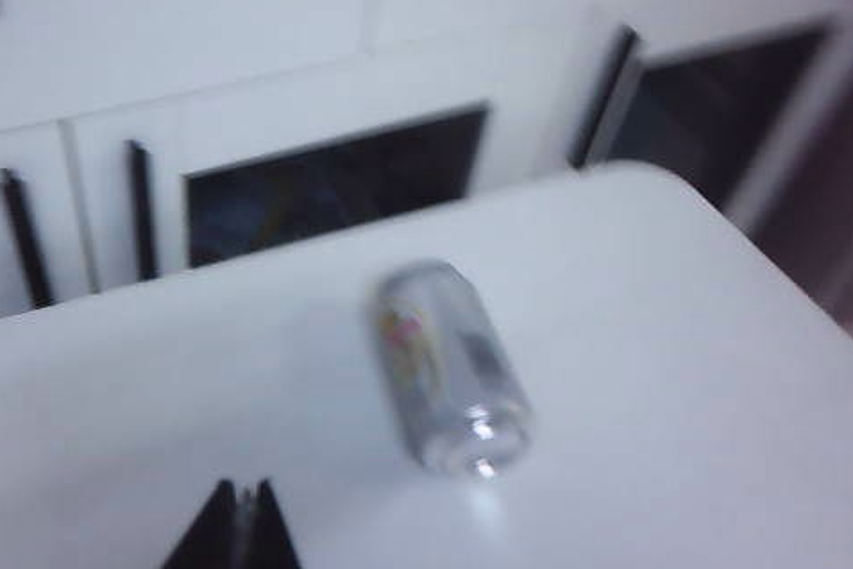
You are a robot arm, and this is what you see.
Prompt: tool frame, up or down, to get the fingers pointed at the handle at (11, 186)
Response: Down.

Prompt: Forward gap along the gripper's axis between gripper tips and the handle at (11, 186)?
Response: 0.358 m.

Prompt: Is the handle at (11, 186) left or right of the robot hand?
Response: Left.

